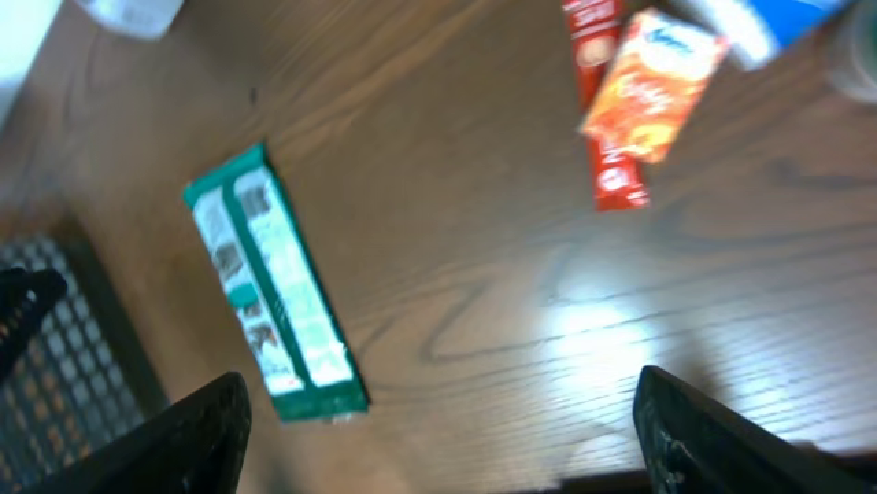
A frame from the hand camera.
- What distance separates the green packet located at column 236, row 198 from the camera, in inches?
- 18.6 inches
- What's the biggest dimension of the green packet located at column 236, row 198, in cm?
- 30.1 centimeters
